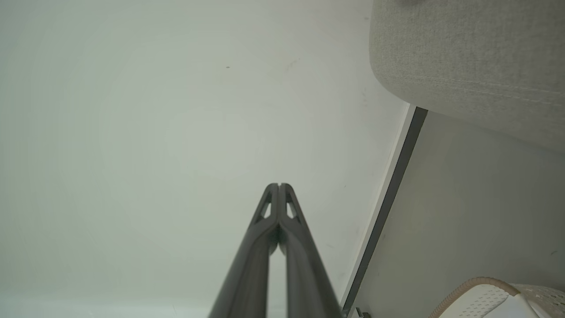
Out of the point at x=88, y=301 and the point at x=349, y=25, closest to the camera is the point at x=349, y=25.
Out of the point at x=439, y=72 and the point at x=279, y=102, closest to the camera is the point at x=439, y=72.
Out of the point at x=337, y=279 and the point at x=471, y=78, closest to the camera is the point at x=471, y=78.
The point at x=182, y=79 lies at roughly 0.564m from the camera.
A string stretched from the point at x=337, y=279 to the point at x=182, y=79 would measure 0.986m.
The real-world distance between the point at x=349, y=25 and the point at x=88, y=301 is approximately 1.440m.
